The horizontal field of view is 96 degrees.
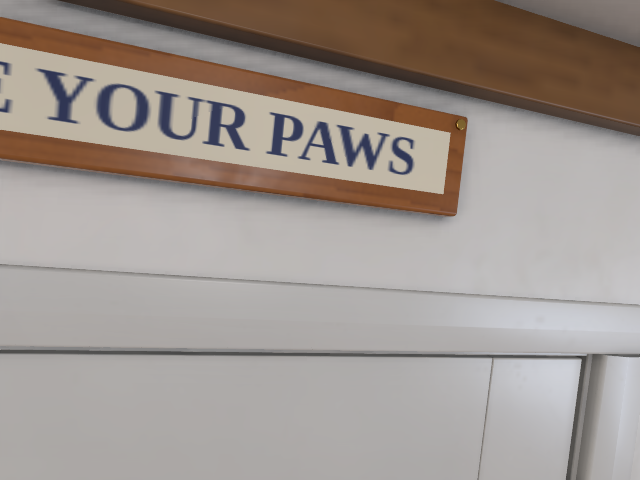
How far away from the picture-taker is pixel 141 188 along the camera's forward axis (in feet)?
0.60

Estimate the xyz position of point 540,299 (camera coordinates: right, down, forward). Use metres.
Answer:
(0.193, 0.052, 0.253)

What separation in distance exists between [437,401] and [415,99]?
0.830ft

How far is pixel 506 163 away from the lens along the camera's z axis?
0.24m

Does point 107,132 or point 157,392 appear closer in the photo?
point 107,132

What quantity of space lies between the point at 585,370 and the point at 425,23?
34.8 cm

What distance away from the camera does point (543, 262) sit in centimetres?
25.3

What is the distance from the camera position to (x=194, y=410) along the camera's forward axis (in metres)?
0.21

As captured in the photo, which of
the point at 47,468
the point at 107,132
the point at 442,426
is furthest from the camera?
the point at 442,426

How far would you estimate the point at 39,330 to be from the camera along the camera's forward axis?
0.577ft

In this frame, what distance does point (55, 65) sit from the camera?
0.520 feet

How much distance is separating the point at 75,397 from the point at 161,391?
53mm

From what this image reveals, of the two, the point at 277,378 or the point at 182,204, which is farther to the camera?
the point at 277,378

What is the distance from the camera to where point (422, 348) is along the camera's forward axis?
234mm

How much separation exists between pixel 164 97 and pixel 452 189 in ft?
0.66

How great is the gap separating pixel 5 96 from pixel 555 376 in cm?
46.6

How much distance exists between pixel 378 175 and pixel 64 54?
195 mm

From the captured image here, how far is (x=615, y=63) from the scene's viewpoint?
23.8 centimetres

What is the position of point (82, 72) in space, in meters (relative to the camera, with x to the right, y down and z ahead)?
(-0.133, -0.093, 0.161)

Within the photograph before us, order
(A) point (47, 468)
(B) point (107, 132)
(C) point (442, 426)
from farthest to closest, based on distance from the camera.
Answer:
(C) point (442, 426)
(A) point (47, 468)
(B) point (107, 132)

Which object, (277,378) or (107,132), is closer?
(107,132)

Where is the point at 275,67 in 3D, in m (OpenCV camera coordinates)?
(-0.030, -0.118, 0.197)

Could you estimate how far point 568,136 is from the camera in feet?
0.83
